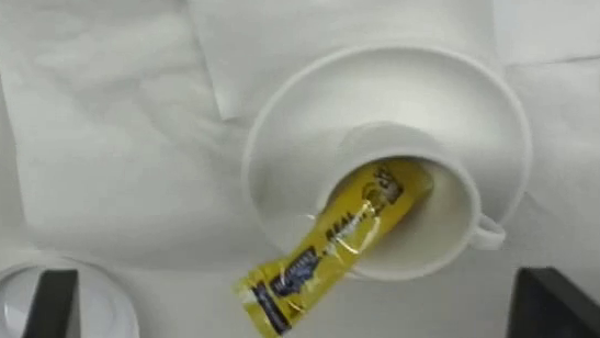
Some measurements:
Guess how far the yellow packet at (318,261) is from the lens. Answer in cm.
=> It's about 33 cm away.
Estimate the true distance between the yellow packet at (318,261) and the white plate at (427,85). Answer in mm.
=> 90 mm or so.
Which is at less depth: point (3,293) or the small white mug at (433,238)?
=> That would be the small white mug at (433,238).
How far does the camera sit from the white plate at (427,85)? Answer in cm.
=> The depth is 36 cm.
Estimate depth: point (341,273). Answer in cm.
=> Approximately 33 cm.
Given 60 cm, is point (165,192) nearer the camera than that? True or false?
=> true
